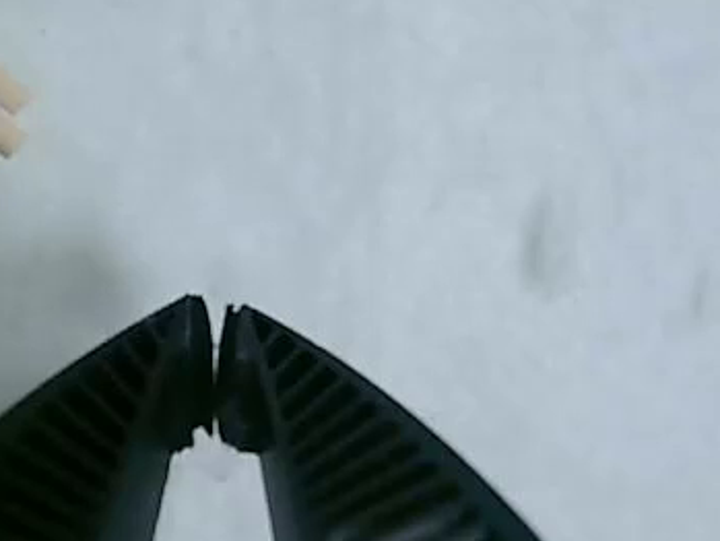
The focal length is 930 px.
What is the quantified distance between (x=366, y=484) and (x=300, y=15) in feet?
0.35

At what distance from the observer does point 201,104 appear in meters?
0.17

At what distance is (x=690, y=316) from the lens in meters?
0.21

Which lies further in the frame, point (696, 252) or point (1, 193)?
point (696, 252)

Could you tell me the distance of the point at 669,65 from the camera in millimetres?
214

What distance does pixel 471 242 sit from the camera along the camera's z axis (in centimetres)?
19.2

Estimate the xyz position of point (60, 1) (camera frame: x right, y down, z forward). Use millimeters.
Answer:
(-53, -48, 160)

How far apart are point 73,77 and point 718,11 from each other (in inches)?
5.79

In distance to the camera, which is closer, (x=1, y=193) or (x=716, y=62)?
(x=1, y=193)

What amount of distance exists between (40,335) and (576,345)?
0.361 feet

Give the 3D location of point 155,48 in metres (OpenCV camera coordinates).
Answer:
(-0.037, -0.041, 0.166)

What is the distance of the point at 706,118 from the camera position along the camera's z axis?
0.22m

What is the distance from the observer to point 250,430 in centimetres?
12.2

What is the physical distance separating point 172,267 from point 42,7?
0.05 m

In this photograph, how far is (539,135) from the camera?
20.0 cm

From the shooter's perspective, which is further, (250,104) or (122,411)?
(250,104)

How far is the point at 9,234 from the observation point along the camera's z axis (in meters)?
0.16

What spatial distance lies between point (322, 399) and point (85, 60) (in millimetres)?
84

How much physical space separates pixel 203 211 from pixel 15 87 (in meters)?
0.04

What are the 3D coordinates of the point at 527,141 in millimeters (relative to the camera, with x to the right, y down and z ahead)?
(35, -27, 199)

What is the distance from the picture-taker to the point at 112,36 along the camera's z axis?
0.536 ft
